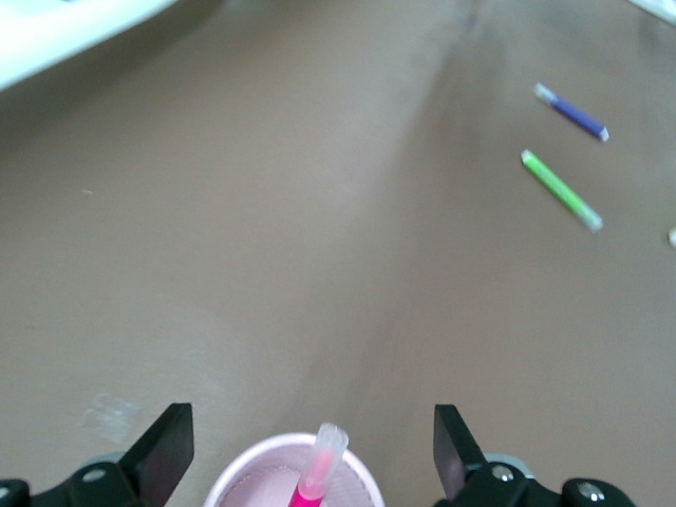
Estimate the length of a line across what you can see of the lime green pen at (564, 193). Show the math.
Actual size ≈ 13.8 cm
Opposite edges: (522, 152), (600, 228)
Size in the image = √((600 − 522)² + (228 − 152)²) = 109 px
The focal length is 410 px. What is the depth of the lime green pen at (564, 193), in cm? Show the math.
Depth = focal length × actual size / size in the image = 410 × 13.8 / 109 = 51.9 cm
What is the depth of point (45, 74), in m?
0.408
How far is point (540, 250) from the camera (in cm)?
46.4
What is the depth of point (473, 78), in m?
0.634
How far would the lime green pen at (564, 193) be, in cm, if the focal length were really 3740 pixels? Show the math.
Depth = focal length × actual size / size in the image = 3740 × 13.8 / 109 = 473.5 cm
